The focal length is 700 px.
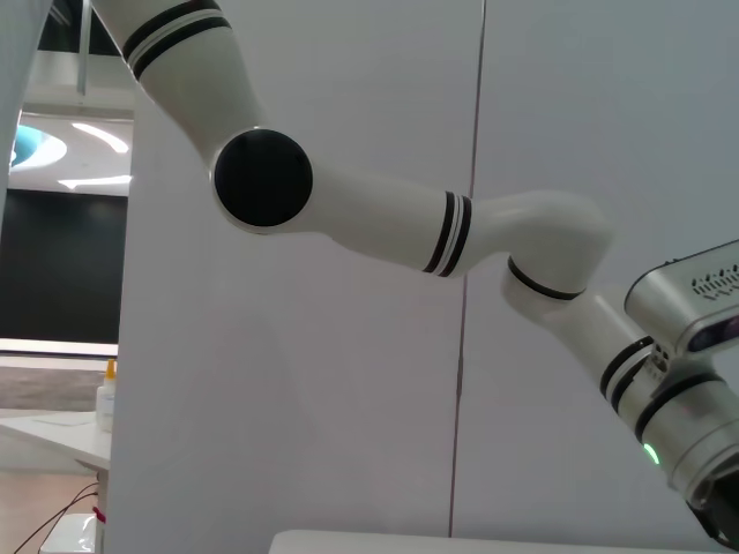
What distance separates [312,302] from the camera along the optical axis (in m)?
0.80

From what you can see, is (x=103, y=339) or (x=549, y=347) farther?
(x=103, y=339)

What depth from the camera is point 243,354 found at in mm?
791

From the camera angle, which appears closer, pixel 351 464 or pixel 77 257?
pixel 351 464

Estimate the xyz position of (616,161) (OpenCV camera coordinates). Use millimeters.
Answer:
(279, -138, 824)

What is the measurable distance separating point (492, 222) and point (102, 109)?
282.6 centimetres

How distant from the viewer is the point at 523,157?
2.691ft

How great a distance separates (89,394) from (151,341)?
6.525 ft

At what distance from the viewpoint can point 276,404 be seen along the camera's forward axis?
2.599ft

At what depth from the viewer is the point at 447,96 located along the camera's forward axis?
0.82 metres

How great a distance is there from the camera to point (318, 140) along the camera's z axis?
808mm

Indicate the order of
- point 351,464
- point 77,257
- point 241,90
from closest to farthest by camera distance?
1. point 241,90
2. point 351,464
3. point 77,257

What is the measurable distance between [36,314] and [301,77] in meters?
2.23

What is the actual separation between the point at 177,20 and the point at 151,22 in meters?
0.02

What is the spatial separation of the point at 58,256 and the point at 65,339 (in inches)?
12.44

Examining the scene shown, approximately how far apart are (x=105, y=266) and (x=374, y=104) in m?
2.13

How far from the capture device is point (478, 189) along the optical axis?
2.673ft

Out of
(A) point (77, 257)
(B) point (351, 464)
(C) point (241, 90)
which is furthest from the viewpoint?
(A) point (77, 257)

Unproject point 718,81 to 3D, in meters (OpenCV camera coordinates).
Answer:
(0.401, -0.233, 0.830)

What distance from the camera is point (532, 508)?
2.665 feet

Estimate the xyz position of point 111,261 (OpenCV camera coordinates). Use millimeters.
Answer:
(-1009, -67, 2671)

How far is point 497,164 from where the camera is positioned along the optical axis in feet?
2.68

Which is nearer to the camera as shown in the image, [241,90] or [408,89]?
[241,90]
